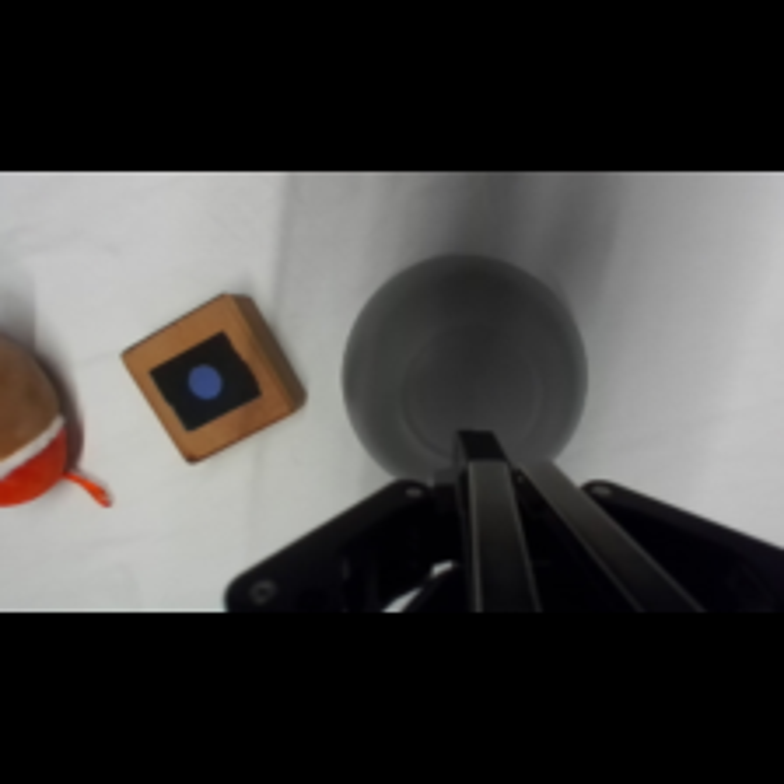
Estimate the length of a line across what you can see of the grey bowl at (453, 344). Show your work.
Physical size ≈ 15.1 cm
Edges: (346, 381), (581, 346)
Size in the image = √((581 - 346)² + (381 - 346)²) = 238 px
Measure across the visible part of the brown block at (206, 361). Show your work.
Physical size ≈ 8.8 cm
Edges: (182, 318), (247, 434)
Size in the image = √((247 - 182)² + (434 - 318)²) = 133 px
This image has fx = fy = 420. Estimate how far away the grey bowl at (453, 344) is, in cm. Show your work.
Depth = focal length × physical size / size in the image = 420 × 15.1 / 238 = 26.6 cm
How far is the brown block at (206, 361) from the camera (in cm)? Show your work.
Depth = focal length × physical size / size in the image = 420 × 8.8 / 133 = 27.8 cm
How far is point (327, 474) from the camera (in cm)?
33.4
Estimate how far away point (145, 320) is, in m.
0.317
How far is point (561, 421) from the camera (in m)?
0.264
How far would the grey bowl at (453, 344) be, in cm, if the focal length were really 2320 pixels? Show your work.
Depth = focal length × physical size / size in the image = 2320 × 15.1 / 238 = 147.2 cm
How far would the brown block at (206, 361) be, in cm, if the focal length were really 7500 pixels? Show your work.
Depth = focal length × physical size / size in the image = 7500 × 8.8 / 133 = 496.2 cm
